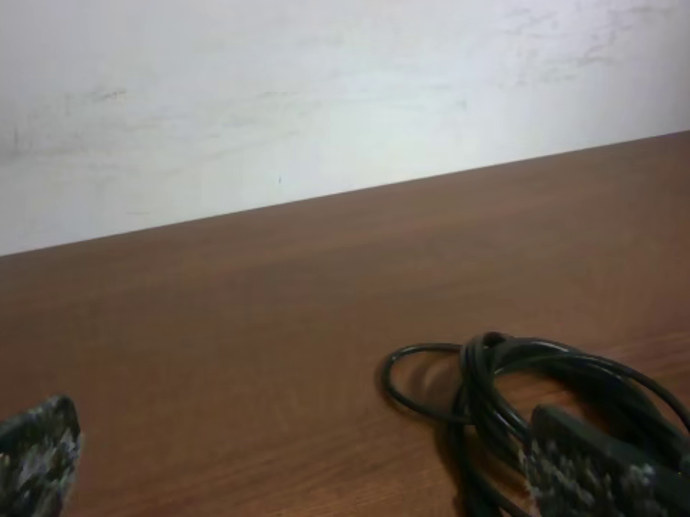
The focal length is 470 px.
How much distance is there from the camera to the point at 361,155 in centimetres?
64.1

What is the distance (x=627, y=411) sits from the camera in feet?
0.96

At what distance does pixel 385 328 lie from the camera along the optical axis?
1.295 feet

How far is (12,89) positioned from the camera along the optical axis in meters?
0.48

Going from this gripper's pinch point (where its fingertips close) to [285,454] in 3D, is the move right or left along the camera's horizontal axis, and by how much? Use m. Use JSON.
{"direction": "left", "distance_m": 0.030}

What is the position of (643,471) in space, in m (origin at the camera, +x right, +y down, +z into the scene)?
(0.043, 0.031, 0.070)

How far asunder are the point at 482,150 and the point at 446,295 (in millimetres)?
344

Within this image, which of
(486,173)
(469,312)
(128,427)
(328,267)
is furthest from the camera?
(486,173)

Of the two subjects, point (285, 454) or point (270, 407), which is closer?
point (285, 454)

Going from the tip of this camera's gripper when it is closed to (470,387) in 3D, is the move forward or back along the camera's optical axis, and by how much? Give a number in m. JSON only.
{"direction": "forward", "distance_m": 0.203}

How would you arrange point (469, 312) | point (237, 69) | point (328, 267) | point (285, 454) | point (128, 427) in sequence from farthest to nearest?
1. point (237, 69)
2. point (328, 267)
3. point (469, 312)
4. point (128, 427)
5. point (285, 454)

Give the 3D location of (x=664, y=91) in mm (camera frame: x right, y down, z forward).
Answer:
(492, -259, 751)

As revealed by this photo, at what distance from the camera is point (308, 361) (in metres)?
0.36

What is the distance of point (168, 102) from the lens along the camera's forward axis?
1.752ft

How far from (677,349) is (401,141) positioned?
1.334 ft

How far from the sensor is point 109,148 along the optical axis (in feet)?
1.76

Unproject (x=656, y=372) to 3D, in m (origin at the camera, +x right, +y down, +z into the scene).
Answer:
(0.217, 0.080, 0.340)

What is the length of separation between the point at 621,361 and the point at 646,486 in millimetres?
326

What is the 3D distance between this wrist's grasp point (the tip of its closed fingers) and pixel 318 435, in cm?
22.2

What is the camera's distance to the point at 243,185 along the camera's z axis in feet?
2.00

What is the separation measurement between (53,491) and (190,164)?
53.7 cm

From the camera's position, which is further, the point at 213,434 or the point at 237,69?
the point at 237,69

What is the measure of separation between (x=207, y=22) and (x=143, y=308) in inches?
12.75

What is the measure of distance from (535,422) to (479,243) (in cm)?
43.1

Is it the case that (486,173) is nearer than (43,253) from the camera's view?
No

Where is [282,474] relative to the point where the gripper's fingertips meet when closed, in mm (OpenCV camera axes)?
(-30, 97, 183)

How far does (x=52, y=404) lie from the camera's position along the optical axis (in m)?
0.08
